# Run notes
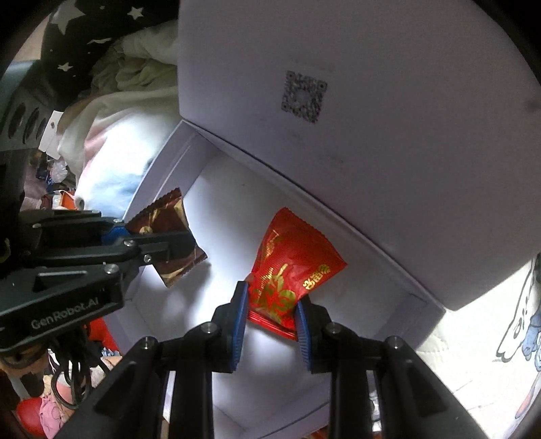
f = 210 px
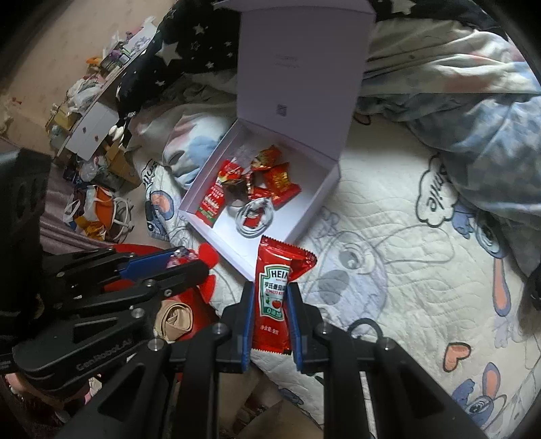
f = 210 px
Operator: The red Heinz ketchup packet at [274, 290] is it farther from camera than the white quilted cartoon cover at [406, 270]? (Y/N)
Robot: N
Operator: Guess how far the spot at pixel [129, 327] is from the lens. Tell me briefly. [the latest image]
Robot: The spot at pixel [129, 327] sits about 71 millimeters away.
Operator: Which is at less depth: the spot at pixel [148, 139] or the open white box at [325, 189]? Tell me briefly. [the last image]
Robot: The open white box at [325, 189] is the nearer one.
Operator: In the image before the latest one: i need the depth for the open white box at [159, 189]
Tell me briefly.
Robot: Roughly 175 millimeters from the viewpoint.
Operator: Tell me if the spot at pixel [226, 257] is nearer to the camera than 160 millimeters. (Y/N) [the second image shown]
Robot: N
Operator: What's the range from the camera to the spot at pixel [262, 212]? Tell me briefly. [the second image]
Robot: Close to 371 millimeters.
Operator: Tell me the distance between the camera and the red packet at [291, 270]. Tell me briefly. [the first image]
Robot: I'd say 110 millimeters.
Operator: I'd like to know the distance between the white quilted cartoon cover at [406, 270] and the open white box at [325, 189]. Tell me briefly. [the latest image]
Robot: That's roughly 189 millimeters.
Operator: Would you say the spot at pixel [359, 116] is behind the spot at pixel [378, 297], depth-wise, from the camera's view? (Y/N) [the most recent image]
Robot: Y
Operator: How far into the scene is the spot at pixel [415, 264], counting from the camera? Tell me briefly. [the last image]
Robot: Estimated at 273 millimeters.
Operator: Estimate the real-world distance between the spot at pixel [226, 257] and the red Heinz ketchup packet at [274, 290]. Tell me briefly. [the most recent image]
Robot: Roughly 248 millimeters in a straight line.
